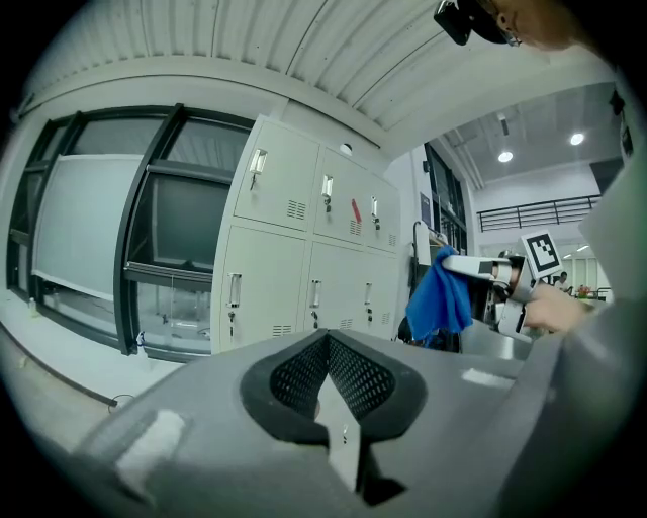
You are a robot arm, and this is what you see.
farther from lens, the spot at pixel (277,203) or the spot at pixel (419,338) = spot at pixel (277,203)
farther from lens, the spot at pixel (265,179) or the spot at pixel (416,238) = spot at pixel (416,238)
distance camera to the spot at pixel (353,381) (cm) = 7.5
